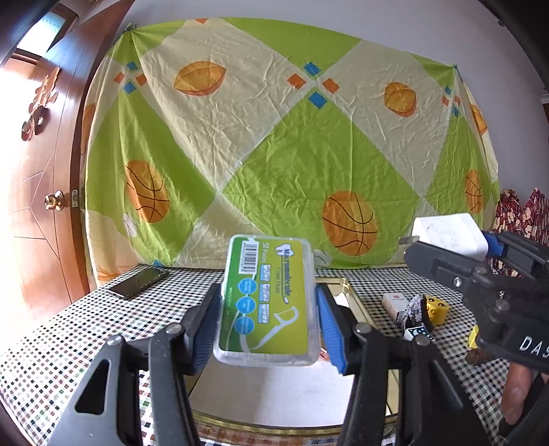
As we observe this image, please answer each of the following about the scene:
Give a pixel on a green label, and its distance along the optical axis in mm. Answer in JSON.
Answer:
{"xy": [266, 302], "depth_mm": 102}

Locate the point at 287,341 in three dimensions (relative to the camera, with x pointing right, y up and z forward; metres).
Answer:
(0.009, -0.050, 0.090)

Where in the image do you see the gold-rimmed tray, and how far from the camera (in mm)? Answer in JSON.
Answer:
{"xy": [351, 292], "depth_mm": 308}

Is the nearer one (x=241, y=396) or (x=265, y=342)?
(x=265, y=342)

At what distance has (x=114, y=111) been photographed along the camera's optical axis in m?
0.400

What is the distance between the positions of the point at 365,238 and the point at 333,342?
46.4 cm

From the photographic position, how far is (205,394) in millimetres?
154

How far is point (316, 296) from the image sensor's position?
0.356ft

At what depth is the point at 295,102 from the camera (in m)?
0.424

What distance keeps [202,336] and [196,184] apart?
450 millimetres

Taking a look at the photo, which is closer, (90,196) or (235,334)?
(235,334)

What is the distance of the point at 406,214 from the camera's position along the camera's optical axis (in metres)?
0.478

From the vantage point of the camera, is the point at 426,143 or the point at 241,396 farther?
the point at 426,143

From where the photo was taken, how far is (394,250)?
1.627ft

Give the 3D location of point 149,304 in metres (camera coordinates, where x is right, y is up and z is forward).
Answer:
(-0.219, -0.128, 0.328)

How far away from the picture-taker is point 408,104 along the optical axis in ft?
1.387

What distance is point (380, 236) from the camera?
1.596ft

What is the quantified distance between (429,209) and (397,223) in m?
0.134

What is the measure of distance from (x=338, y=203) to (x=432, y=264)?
0.404 meters
